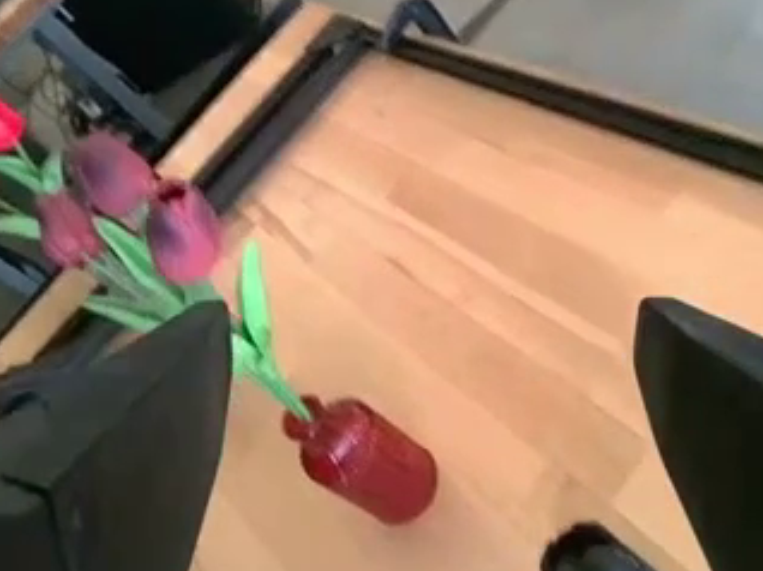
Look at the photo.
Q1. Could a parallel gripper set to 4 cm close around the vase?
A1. no

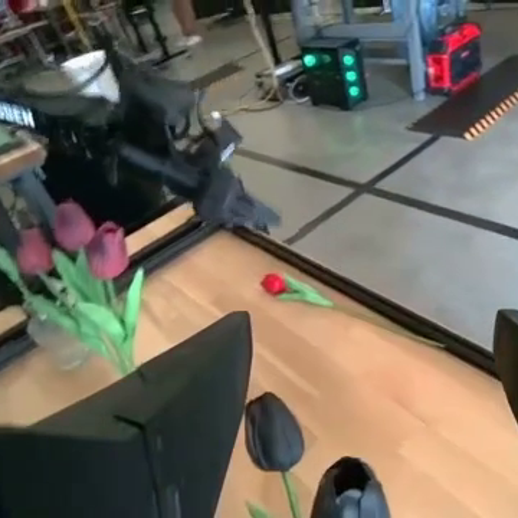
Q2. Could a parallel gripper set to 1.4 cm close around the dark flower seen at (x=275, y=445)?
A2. no

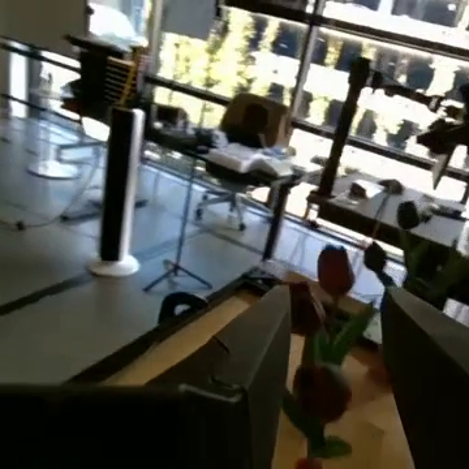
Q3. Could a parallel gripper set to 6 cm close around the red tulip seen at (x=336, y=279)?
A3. yes

